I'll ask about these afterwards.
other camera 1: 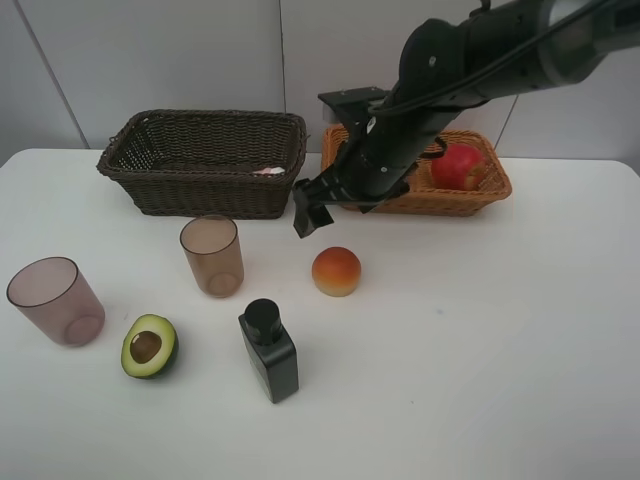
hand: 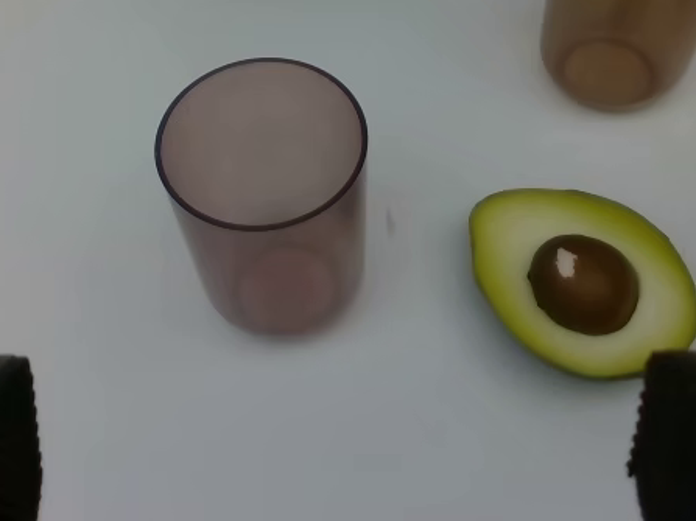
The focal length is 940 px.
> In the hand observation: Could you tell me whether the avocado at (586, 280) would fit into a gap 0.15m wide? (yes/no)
yes
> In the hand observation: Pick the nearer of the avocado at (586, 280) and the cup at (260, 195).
the avocado
